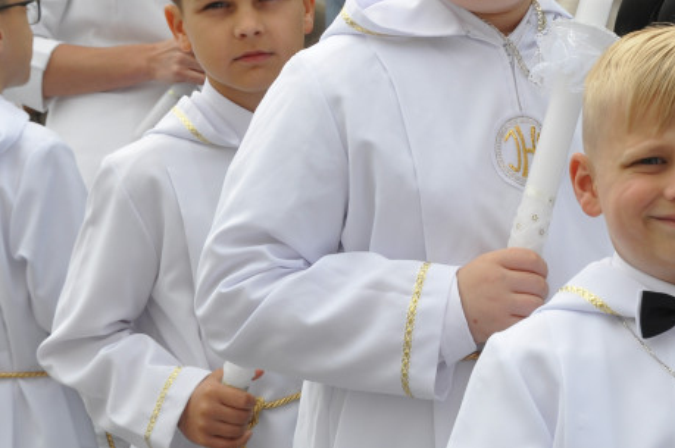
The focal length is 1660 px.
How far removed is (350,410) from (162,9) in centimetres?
194

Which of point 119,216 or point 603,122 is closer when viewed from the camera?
point 603,122

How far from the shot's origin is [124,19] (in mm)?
4196

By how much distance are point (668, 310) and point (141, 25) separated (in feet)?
8.00

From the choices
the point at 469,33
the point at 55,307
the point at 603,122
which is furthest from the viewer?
the point at 55,307

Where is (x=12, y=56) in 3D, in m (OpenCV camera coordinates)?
(-0.76, -0.40, 3.95)

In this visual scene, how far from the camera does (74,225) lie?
3.74m

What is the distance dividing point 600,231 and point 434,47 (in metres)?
0.38

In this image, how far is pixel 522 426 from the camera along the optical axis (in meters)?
2.03

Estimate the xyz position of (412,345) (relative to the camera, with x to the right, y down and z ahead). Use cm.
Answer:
(11, 17, 235)

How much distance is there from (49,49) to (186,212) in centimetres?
110

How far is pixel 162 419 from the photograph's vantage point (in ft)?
9.92

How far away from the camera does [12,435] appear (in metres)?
3.71

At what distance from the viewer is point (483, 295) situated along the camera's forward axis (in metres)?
2.31

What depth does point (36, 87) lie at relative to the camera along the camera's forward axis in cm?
408

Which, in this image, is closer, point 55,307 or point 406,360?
point 406,360

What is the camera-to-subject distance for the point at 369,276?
7.85ft

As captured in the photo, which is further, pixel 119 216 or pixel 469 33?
pixel 119 216

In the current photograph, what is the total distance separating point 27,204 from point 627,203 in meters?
1.96

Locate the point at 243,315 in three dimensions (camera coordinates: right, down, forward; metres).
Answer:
(-0.14, 0.13, 2.46)

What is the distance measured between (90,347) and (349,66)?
945mm

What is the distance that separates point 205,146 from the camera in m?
3.22

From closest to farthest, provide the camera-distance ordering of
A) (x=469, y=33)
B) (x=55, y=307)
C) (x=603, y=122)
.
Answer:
1. (x=603, y=122)
2. (x=469, y=33)
3. (x=55, y=307)
